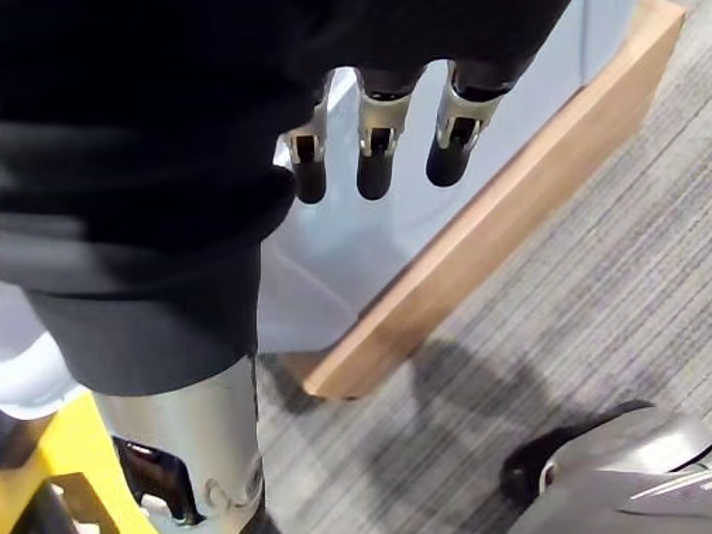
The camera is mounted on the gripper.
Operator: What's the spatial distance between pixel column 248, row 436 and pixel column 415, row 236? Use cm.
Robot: 33.3 centimetres
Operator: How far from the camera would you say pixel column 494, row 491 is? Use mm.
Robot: 539 millimetres
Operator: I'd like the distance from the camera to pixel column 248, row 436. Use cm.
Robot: 7.9 centimetres
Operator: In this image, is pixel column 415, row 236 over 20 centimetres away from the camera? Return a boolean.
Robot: true
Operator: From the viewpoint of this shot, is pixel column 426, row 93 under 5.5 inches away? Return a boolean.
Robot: false
